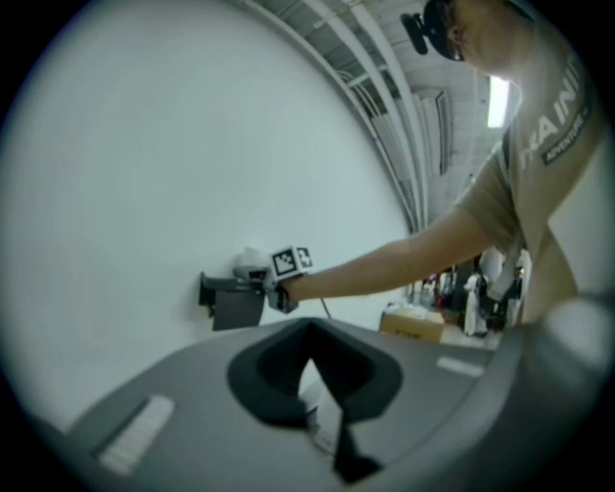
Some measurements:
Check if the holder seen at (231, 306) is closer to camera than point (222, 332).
yes
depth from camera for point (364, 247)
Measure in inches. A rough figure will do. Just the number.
42
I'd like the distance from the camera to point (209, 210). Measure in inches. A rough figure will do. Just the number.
13
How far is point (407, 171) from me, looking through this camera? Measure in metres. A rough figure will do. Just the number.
1.64
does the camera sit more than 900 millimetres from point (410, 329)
yes
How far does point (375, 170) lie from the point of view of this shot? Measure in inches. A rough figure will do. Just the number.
51
